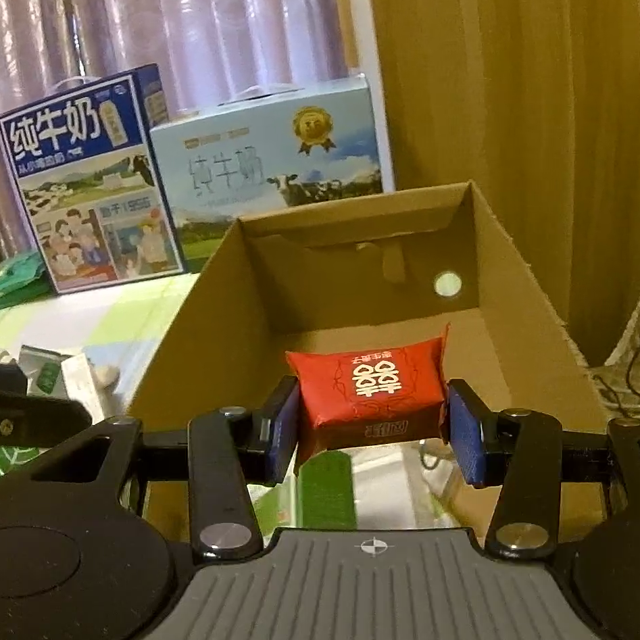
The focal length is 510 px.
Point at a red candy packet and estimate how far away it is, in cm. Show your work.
Location: (361, 397)
Endpoints: (302, 406), (443, 384)
Size in pixels = √((443 - 302)² + (406 - 384)²) = 143 px
Physical size ≈ 3.8 cm
Distance from the camera = focal length × physical size / size in pixels = 510 × 3.8 / 143 = 13.6 cm
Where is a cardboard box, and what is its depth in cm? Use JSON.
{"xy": [297, 147], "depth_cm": 58.0}
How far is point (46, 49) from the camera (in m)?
1.251
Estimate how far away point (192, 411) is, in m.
0.288
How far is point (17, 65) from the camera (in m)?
1.263
